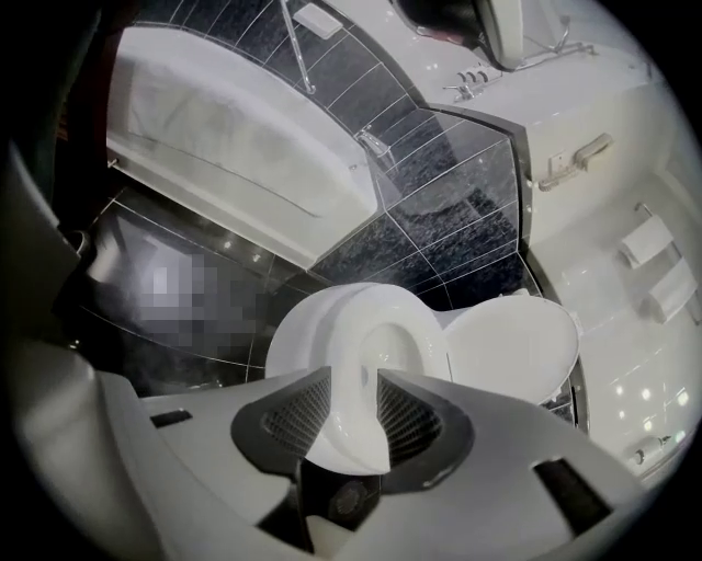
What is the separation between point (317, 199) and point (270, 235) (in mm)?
225

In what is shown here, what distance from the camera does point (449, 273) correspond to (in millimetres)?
747

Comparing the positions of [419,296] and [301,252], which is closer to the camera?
[301,252]

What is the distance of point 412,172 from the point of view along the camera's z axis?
0.45m

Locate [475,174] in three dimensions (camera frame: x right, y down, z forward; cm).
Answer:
(33.8, -30.2, 34.3)

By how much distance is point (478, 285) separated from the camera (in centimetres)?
69.2

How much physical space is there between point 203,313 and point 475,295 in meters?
1.07

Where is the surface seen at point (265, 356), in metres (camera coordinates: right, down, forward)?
(-0.278, 0.232, 0.471)

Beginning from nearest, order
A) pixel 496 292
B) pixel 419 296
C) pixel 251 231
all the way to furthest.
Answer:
1. pixel 251 231
2. pixel 496 292
3. pixel 419 296

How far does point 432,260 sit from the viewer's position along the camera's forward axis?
2.183ft

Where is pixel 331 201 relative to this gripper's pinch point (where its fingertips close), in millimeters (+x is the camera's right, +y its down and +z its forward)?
(-55, -303, 355)

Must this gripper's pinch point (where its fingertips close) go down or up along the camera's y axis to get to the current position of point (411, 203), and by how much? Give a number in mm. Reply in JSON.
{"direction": "up", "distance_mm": 292}

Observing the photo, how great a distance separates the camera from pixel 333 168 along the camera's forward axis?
1.305 feet

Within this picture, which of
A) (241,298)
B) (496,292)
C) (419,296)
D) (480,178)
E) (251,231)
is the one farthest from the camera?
(419,296)

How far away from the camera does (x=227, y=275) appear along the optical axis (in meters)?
0.46

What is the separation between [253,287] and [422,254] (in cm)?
64.7

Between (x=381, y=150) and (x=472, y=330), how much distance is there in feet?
2.80

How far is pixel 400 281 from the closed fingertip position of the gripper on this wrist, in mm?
743

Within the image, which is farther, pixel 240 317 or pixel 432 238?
pixel 432 238

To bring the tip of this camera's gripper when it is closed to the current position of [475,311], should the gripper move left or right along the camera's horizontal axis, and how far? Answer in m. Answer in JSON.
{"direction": "right", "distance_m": 0.402}

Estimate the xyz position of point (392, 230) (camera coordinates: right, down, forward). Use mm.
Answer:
(132, -181, 532)

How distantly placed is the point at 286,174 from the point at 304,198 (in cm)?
8.7

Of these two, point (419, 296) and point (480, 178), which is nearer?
point (480, 178)

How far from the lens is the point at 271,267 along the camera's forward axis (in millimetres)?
588

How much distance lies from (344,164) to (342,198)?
0.13m

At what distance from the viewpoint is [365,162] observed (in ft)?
2.46

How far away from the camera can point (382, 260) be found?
0.66 m
